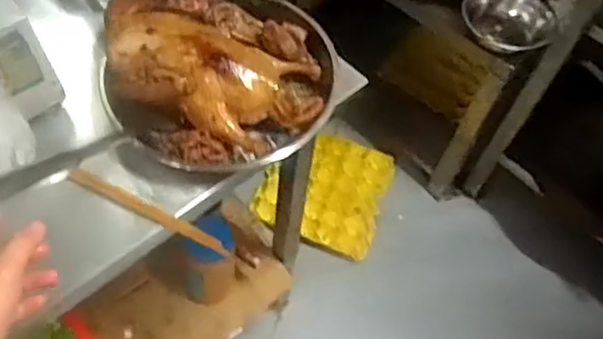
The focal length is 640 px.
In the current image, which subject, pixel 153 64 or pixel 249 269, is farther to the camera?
pixel 249 269

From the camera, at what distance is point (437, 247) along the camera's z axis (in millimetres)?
1546

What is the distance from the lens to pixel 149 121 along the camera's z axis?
776mm

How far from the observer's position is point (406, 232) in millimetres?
1558

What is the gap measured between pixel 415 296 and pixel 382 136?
0.411m

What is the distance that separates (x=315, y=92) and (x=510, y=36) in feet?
1.925

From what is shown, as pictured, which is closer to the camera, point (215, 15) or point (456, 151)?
point (215, 15)

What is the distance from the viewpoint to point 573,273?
1.554 metres

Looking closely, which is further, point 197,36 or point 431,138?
point 431,138

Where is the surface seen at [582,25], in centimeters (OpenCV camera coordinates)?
(48.5, -25.8, 118.5)

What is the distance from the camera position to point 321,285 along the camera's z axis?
1488mm

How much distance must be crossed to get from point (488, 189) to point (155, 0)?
1.105 meters

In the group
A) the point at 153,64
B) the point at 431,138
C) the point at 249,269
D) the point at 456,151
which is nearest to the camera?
the point at 153,64

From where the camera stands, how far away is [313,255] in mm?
1503

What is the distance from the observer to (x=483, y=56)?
1.270m

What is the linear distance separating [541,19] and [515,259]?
56.6cm

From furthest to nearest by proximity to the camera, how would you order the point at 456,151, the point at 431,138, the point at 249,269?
the point at 431,138 > the point at 456,151 > the point at 249,269

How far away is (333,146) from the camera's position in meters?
1.657

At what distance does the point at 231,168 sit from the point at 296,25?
207 millimetres

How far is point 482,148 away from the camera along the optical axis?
4.839 feet

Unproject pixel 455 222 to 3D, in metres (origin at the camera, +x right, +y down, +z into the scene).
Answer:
(0.351, 0.119, 1.574)

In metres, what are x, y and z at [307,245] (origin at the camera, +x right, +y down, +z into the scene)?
(0.006, 0.172, 1.507)

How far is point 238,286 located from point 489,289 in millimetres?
619
